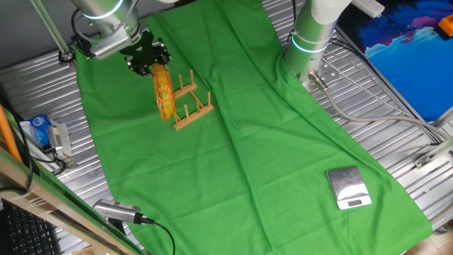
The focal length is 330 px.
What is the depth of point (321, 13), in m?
0.931
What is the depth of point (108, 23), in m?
0.676
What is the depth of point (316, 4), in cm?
90.3
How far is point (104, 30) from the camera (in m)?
0.696
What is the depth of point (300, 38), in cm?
105.4
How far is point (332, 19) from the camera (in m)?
0.963
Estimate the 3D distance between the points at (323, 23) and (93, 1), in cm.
64.9
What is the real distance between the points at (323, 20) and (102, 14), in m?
0.620
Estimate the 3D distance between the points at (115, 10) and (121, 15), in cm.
2.0
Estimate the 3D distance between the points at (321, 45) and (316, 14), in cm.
14.7
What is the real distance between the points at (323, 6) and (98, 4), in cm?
59.5
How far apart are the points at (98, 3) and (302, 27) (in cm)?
62.7
